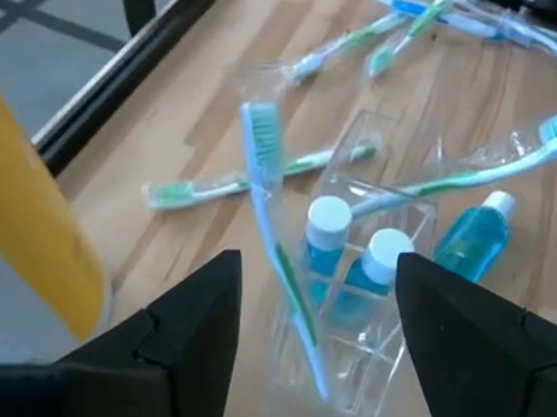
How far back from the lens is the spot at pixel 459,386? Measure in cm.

Somewhere near 7.7 centimetres.

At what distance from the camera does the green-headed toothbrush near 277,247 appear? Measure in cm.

About 22.2 centimetres from the camera.

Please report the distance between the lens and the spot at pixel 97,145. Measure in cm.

38.9 centimetres.

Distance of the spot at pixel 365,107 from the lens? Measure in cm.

Close to 42.8 centimetres.

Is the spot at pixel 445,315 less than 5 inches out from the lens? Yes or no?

yes

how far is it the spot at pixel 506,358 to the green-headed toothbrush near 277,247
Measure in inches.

Straight line: 6.4 inches.

